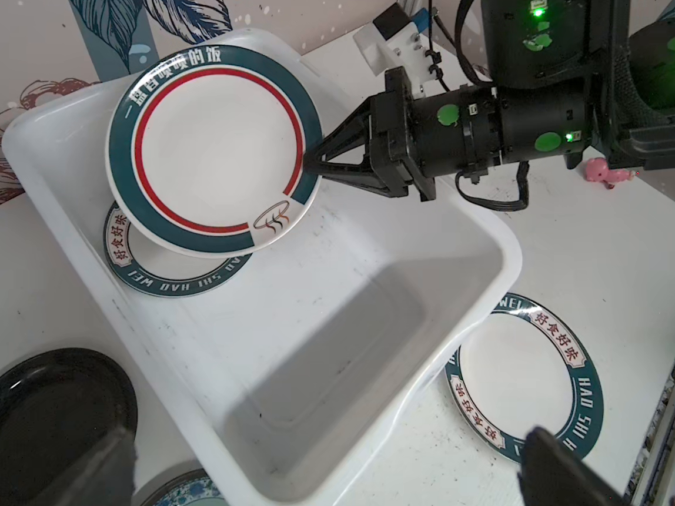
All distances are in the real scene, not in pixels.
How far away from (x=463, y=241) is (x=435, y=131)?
162 mm

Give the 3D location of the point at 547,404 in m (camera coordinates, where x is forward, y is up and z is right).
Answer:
(0.462, -0.155, 0.232)

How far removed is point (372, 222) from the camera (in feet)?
1.660

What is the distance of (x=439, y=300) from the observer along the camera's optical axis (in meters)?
0.473

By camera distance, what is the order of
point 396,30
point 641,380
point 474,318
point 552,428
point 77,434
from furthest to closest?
point 641,380
point 552,428
point 77,434
point 474,318
point 396,30

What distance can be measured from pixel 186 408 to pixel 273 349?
0.570 ft

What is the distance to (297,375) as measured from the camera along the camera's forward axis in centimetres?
43.3

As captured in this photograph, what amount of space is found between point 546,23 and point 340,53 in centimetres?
59.3

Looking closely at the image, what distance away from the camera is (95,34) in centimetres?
45.3

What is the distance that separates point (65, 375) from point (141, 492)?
128 millimetres

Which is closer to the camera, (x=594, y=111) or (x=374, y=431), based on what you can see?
(x=594, y=111)

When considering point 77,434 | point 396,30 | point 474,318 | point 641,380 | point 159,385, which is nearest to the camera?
point 159,385

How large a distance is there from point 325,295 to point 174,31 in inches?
15.67

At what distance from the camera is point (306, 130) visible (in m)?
0.372

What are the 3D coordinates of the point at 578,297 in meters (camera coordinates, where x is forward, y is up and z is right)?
(0.541, -0.053, 0.318)

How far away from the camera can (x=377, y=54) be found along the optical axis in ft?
1.038

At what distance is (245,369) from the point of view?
1.404 feet

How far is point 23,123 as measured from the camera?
36.1cm

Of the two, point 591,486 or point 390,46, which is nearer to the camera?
point 591,486

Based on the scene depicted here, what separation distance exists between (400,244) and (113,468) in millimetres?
421

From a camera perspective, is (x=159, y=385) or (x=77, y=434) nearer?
(x=159, y=385)

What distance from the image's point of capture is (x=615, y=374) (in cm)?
49.6

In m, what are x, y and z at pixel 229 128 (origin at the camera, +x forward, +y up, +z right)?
(0.355, 0.107, -0.100)
